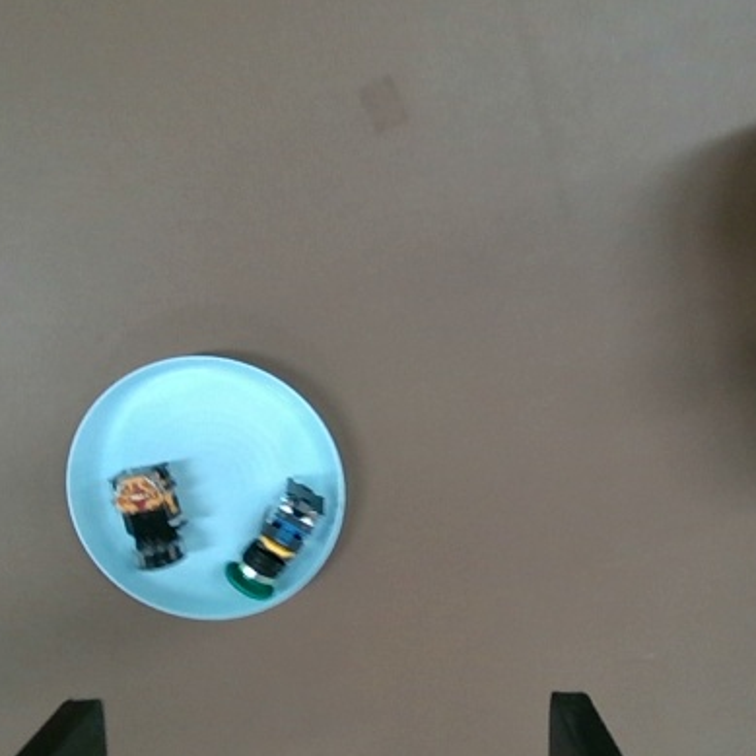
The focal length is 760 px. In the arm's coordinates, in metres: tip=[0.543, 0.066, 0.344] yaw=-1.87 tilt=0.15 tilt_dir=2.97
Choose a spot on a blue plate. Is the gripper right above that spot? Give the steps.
Blue plate: pixel (232, 430)
Spot straight below the gripper: (353, 395)
Offset right in the image ≈ -0.082 m
Offset up in the image ≈ -0.021 m
Image right, in the arm's axes = (cos(yaw), sin(yaw)) = (cos(-1.87), sin(-1.87)) = (-0.295, -0.956)
Image up, in the arm's axes = (-sin(yaw), cos(yaw)) = (0.956, -0.295)
Move = offset right × image right + offset up × image up = -0.082 × (-0.295, -0.956) + (-0.021) × (0.956, -0.295) = (0.004, 0.085) m
Goal = tip + move = (0.543, 0.066) + (0.004, 0.085) = (0.547, 0.151) m
Distance to move = √(0.004² + 0.085²) = 0.085 m
Lined up (within 0.02 m)? 0.085 ≥ 0.02, so no
